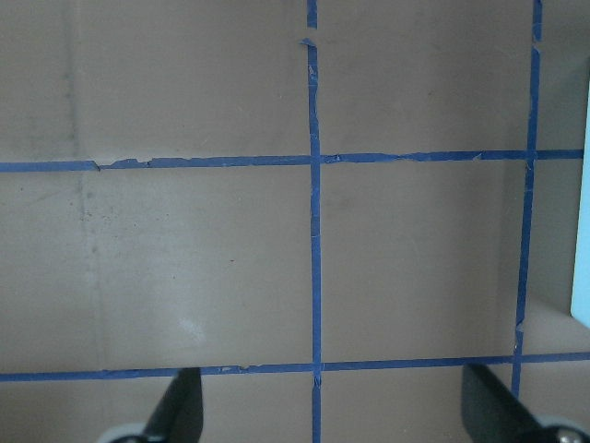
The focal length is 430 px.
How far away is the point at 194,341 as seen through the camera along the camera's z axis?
1.613 ft

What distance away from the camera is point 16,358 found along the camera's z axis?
48.7cm

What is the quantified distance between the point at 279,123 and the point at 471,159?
0.702 ft

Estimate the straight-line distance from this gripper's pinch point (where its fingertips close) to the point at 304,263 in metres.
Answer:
0.322

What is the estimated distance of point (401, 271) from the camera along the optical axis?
48.7cm

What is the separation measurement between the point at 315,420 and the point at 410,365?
13.2 cm

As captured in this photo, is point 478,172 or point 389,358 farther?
point 389,358

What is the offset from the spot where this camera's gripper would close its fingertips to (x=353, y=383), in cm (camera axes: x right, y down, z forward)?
(5.2, 13.6, 34.7)

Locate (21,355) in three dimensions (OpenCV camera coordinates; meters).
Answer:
(-0.321, 0.158, 0.487)

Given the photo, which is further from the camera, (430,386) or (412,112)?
(430,386)

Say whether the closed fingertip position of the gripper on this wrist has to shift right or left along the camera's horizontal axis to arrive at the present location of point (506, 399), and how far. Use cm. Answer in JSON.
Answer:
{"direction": "right", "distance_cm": 4.6}

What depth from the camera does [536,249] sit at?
0.488 meters

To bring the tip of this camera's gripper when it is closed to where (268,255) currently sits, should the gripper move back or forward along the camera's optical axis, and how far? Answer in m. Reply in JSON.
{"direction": "forward", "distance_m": 0.319}

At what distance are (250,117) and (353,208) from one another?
149mm

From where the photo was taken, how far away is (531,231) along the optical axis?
0.484 meters

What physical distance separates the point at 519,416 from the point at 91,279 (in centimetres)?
46.7

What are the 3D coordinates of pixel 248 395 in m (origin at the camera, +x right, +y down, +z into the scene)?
(-0.062, 0.210, 0.505)

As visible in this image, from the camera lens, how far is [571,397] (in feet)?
1.706

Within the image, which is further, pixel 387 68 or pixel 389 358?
pixel 389 358

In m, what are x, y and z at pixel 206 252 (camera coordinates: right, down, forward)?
(-0.104, 0.038, 0.476)

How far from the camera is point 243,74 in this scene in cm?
44.7

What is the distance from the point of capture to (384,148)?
1.522 feet

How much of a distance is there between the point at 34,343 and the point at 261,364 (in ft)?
0.854

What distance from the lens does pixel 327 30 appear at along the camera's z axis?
443 millimetres

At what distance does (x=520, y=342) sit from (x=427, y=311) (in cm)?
12.1
